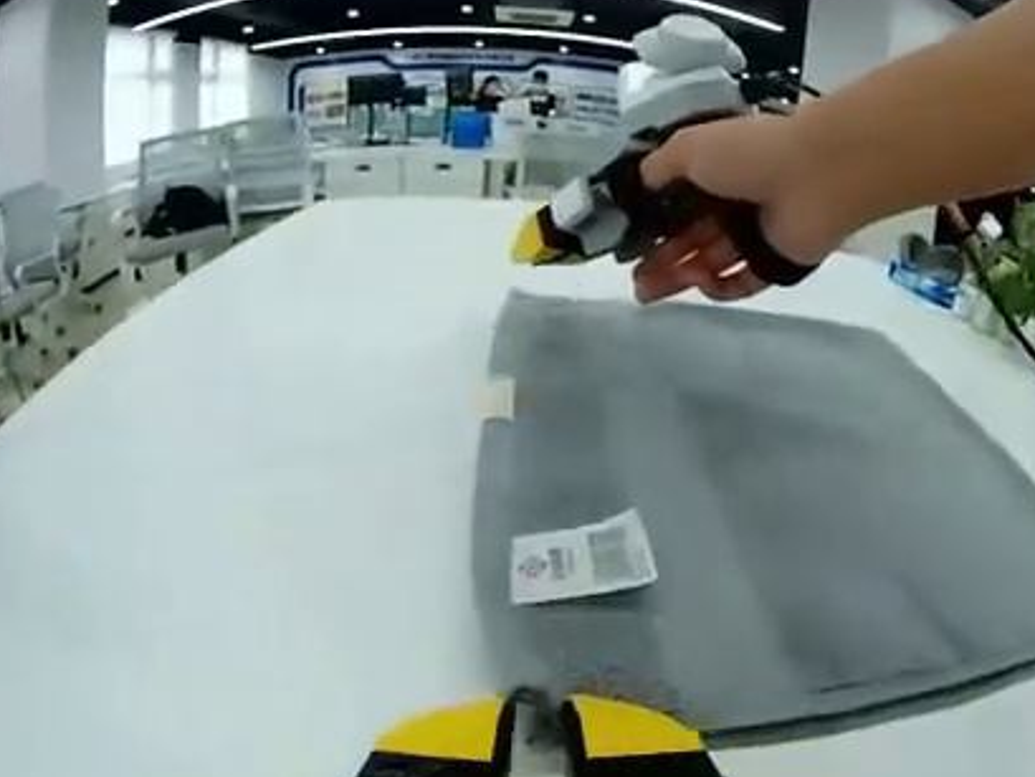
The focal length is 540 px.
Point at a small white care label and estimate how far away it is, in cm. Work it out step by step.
Position in the image: (595, 560)
Edge pixels: (511, 579), (649, 544)
Size in the image = sqrt((649 - 511)^2 + (579 - 544)^2) = 142 px
Actual size: about 5.4 cm
Depth = focal length * actual size / size in the image = 540 * 5.4 / 142 = 20.5 cm
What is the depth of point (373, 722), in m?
0.132
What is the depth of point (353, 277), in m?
0.457
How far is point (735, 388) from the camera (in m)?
0.336
